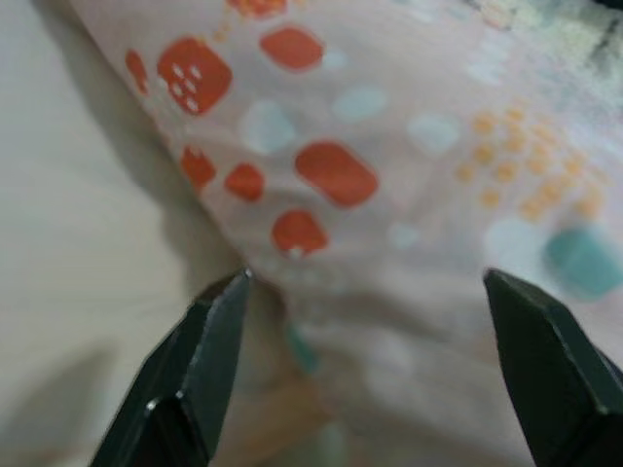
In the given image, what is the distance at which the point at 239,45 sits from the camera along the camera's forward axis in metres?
0.196

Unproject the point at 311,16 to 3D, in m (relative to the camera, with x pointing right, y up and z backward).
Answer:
(-0.002, 0.106, -0.194)

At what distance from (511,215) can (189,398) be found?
0.121m

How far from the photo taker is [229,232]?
0.695 ft

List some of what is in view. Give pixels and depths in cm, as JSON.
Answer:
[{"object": "pillow", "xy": [388, 175], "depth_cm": 15.8}]

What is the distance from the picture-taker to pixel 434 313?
0.143 m

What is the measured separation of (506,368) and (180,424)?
2.96 inches

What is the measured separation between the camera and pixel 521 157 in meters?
0.147

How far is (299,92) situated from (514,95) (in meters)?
0.094

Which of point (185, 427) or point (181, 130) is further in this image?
point (181, 130)

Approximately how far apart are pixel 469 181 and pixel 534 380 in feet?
0.268

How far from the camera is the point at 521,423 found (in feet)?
0.288

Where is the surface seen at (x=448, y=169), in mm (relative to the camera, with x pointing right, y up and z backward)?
(50, 24, -150)

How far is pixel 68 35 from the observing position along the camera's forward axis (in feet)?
0.987

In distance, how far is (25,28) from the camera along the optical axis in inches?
11.22

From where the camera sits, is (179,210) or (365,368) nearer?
(365,368)

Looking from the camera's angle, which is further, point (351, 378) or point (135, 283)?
point (135, 283)

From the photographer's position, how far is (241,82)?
7.66 inches
